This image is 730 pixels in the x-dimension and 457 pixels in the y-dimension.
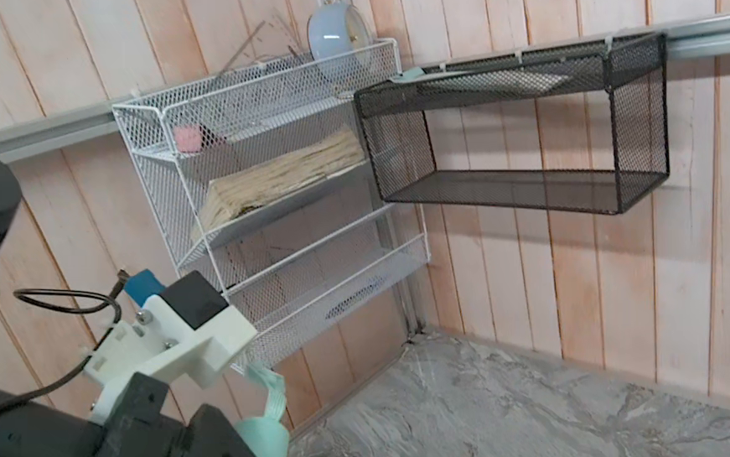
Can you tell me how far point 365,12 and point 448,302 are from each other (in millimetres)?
464

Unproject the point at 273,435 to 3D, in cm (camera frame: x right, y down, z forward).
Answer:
(-3.8, 8.3, 24.0)

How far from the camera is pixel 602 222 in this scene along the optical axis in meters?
0.70

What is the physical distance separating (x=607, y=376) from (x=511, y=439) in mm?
165

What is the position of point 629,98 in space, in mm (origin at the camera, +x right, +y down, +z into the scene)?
(299, -135, 615)

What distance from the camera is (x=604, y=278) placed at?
722 millimetres

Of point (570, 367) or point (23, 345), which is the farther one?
point (570, 367)

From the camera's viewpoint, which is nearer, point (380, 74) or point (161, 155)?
point (161, 155)

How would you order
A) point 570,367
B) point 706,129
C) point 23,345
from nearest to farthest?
1. point 706,129
2. point 23,345
3. point 570,367

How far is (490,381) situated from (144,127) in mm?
526

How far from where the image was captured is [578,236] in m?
0.74

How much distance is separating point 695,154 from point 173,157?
555 mm

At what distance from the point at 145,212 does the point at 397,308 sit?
407 mm

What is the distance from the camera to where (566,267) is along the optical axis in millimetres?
766

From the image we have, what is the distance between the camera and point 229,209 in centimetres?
66.1

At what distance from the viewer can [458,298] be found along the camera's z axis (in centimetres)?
97.1

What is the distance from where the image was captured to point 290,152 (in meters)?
0.75

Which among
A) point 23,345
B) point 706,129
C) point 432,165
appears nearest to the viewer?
point 706,129

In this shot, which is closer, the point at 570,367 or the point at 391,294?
the point at 570,367

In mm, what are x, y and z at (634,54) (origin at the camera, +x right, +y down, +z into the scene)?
(247, -146, 502)

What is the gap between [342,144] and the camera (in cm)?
76.0

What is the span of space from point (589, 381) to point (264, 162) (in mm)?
494

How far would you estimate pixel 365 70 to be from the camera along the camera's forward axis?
781 mm
